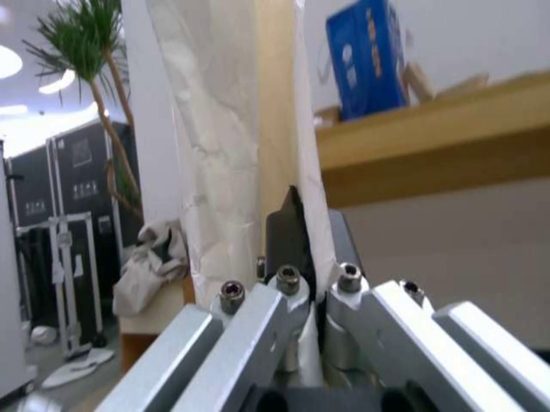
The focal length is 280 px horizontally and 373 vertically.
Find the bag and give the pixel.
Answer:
(223, 143)

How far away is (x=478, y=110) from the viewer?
0.815m

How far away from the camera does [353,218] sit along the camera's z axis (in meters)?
1.360
